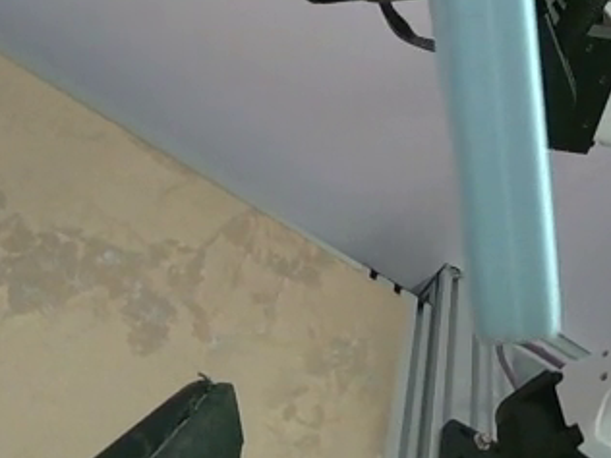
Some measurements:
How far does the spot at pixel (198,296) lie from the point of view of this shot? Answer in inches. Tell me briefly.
Depth: 24.5 inches.
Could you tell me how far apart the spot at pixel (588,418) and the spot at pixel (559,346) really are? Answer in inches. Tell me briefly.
They're about 15.2 inches apart.
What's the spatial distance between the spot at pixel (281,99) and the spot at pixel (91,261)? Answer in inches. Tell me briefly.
Looks like 10.3 inches.
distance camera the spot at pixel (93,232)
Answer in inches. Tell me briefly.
I'd estimate 24.3 inches.
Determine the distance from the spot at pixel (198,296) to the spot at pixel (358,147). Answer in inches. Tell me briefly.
9.6 inches or so.
